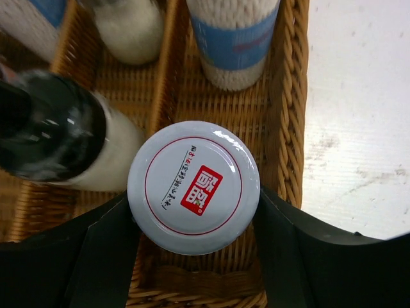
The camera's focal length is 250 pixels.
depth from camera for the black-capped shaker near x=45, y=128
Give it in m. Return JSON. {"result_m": 0.112}
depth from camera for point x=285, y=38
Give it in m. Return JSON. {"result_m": 0.188}
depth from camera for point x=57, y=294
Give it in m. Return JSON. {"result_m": 0.064}
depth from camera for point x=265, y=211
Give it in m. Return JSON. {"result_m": 0.111}
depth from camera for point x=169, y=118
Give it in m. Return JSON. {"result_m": 0.214}
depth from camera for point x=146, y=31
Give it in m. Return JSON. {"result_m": 0.211}
